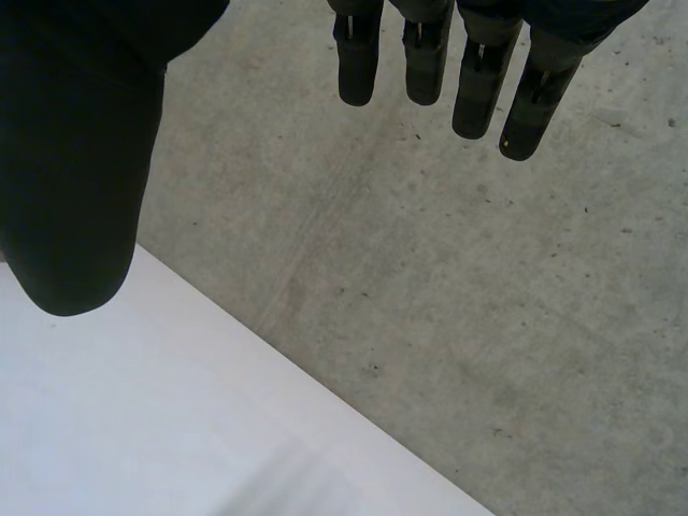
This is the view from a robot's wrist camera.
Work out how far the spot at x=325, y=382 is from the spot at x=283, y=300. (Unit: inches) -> 6.1
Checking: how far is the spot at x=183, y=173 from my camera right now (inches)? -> 31.6
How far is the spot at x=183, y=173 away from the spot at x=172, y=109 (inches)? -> 5.1
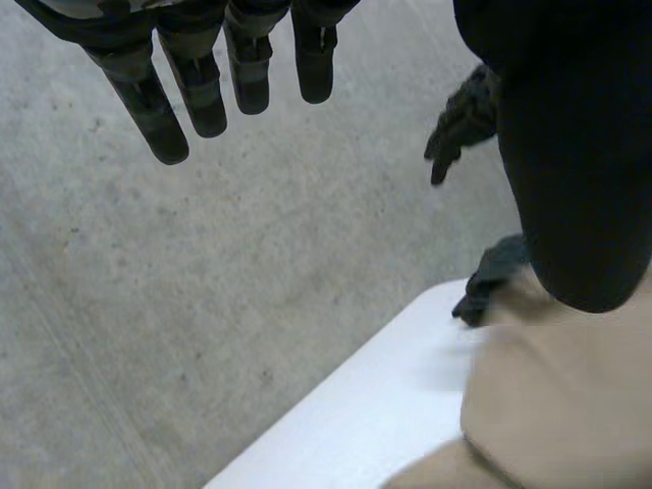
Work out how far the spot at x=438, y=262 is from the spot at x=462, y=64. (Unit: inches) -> 27.0
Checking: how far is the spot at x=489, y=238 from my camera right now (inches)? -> 43.9
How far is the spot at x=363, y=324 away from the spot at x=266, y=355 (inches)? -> 8.6
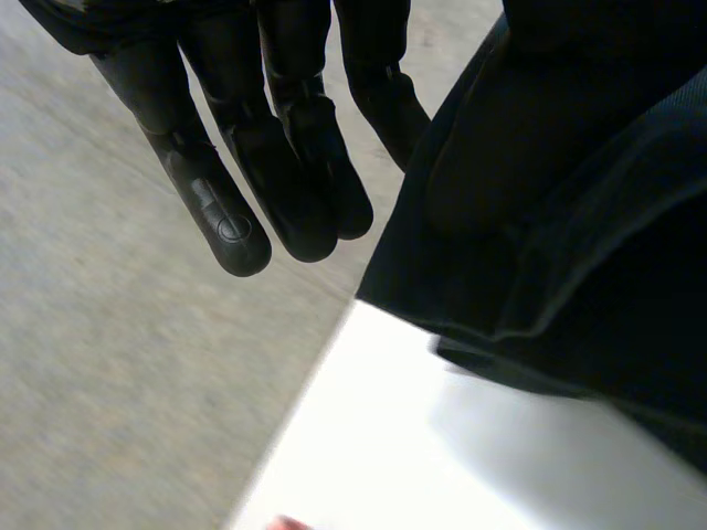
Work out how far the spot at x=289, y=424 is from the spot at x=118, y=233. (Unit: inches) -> 12.5
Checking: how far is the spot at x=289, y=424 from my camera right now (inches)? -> 22.0
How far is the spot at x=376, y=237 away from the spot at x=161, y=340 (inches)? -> 12.5
